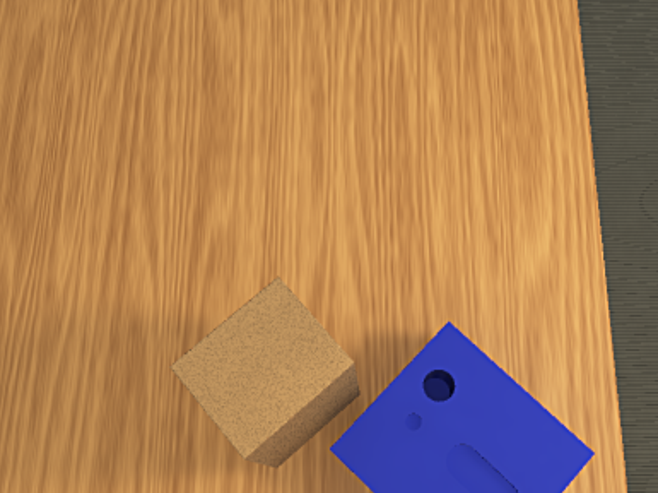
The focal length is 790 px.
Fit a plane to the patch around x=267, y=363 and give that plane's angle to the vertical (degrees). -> 90
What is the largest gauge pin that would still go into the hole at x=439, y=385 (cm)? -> 3
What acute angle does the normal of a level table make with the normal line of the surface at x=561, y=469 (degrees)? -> 0
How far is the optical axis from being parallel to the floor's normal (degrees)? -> 18
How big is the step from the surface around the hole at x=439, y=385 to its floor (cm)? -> 5
